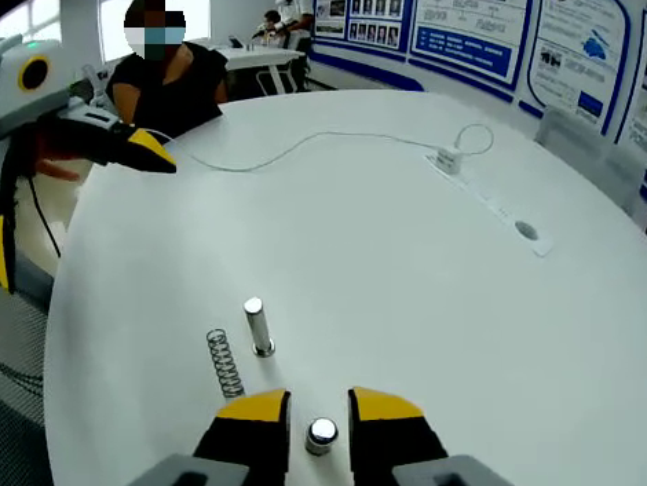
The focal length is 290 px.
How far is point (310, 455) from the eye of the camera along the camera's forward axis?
0.150 m

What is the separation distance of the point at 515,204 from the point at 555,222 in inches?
3.34

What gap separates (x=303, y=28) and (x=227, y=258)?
2677 millimetres

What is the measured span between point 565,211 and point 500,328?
1.227ft

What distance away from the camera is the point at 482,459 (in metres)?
0.141

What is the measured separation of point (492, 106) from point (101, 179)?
2433mm

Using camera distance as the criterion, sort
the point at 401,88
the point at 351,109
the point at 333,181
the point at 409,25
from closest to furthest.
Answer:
the point at 333,181 < the point at 351,109 < the point at 409,25 < the point at 401,88

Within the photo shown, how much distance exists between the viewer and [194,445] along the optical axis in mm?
145

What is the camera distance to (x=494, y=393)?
18.0 centimetres

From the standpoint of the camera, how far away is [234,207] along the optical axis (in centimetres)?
33.7

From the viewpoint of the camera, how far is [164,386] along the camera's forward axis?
0.568ft

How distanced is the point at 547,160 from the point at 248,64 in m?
1.948

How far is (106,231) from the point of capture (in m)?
0.294

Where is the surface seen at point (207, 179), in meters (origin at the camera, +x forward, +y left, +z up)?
(0.385, 0.165, 0.091)

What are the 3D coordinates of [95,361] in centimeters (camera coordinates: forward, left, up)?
(17.5, 19.4, -9.8)

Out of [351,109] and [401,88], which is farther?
[401,88]

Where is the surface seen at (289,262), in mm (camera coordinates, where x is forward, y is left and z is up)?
(276, 32, -18)

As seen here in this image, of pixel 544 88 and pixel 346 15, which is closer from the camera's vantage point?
pixel 544 88

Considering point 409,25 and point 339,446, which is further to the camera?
point 409,25

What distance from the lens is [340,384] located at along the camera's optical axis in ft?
0.622

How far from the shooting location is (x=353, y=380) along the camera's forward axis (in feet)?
0.630

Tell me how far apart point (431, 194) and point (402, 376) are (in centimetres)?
27.0

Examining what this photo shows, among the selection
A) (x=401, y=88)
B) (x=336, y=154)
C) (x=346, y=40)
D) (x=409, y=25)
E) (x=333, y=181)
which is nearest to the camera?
(x=333, y=181)
